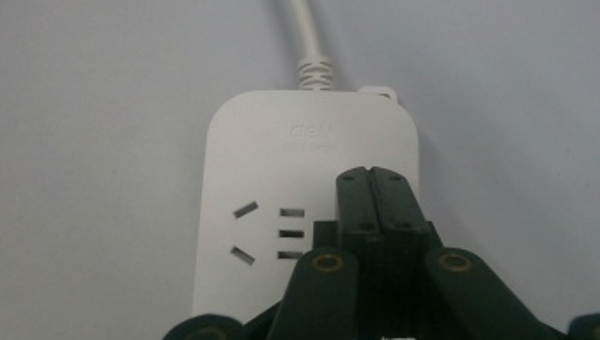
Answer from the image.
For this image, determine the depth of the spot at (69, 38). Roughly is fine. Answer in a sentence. It's 169 mm away.
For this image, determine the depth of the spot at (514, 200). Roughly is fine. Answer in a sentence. It's 144 mm away.
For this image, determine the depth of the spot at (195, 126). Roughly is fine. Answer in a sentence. It's 158 mm away.
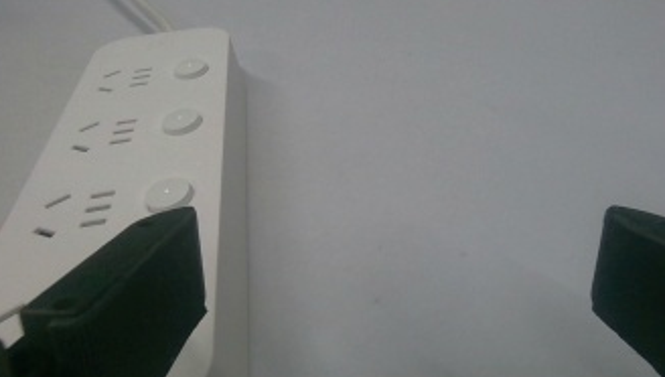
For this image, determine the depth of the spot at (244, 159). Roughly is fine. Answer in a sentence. It's 197 mm away.
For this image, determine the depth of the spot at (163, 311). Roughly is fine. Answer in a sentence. It's 77 mm away.
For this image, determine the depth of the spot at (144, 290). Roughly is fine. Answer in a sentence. It's 72 mm away.
